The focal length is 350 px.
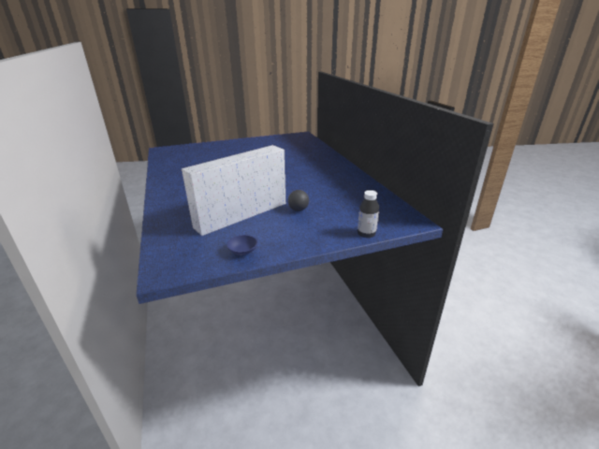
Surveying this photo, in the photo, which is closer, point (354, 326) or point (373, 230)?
point (373, 230)

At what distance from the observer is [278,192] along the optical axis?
3.572 feet

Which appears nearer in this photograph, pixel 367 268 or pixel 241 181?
pixel 241 181

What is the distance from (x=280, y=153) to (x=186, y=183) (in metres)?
0.287

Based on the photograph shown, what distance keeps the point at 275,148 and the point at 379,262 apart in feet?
2.357

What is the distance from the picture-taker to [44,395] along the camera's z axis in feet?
4.416

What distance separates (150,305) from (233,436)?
839mm

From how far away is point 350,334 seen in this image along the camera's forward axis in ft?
5.223

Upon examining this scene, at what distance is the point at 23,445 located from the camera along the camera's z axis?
1186 mm

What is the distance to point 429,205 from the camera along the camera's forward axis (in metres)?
1.106

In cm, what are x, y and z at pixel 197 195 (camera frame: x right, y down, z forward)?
(-26.6, -7.5, 90.8)

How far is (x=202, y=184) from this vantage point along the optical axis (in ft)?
2.967

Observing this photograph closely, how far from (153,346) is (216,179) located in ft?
3.294

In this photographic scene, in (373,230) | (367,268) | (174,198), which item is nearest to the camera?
(373,230)

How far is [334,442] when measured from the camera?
3.884 ft

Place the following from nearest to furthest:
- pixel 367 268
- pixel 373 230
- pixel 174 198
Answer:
1. pixel 373 230
2. pixel 174 198
3. pixel 367 268

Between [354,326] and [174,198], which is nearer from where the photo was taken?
[174,198]

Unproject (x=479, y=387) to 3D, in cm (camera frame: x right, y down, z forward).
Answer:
(70.4, 63.8, 135.6)

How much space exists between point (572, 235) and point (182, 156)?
8.135ft

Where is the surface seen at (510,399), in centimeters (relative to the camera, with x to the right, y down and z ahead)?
(79.8, 66.3, 131.1)

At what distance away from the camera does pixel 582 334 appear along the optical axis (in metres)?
1.579

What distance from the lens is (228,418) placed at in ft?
4.133

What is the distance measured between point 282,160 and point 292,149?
0.581 metres
